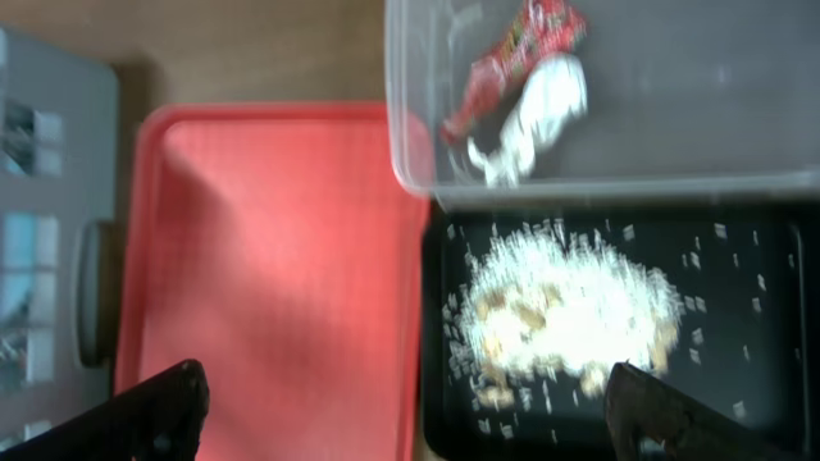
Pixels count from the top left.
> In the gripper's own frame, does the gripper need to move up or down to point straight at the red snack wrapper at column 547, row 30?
In gripper coordinates, the vertical direction toward the red snack wrapper at column 547, row 30 is up.
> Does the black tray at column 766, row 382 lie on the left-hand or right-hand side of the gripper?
Measured against the claw, the black tray at column 766, row 382 lies right.
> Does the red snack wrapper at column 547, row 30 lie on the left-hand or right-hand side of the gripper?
Measured against the claw, the red snack wrapper at column 547, row 30 lies right.
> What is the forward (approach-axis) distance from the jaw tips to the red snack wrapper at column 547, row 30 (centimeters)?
In the pointing direction, the distance still to close between the jaws and the red snack wrapper at column 547, row 30 is 27.9 cm.
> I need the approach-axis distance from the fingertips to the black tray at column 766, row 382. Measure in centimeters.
Along the gripper's pointing direction, the black tray at column 766, row 382 lies ahead of the fingertips by 14.5 cm.
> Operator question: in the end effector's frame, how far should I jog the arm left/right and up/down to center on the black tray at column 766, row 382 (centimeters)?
Aligning the claw with the black tray at column 766, row 382 in the tool frame takes 24.8 cm right and 14.3 cm down.
